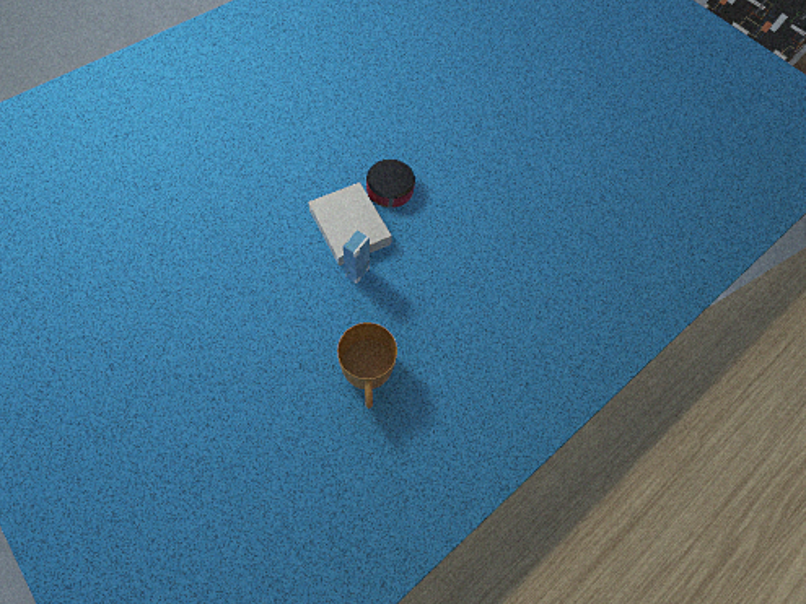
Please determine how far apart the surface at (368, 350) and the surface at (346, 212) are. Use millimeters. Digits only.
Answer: 242
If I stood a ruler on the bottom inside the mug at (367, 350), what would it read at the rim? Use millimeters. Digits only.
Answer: 62
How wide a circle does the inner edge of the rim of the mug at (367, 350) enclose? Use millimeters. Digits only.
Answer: 81
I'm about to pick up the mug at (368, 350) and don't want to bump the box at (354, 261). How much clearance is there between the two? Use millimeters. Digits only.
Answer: 97
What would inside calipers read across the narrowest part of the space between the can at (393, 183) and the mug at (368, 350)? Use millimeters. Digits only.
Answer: 246
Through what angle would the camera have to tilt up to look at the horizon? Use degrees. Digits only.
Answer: 65
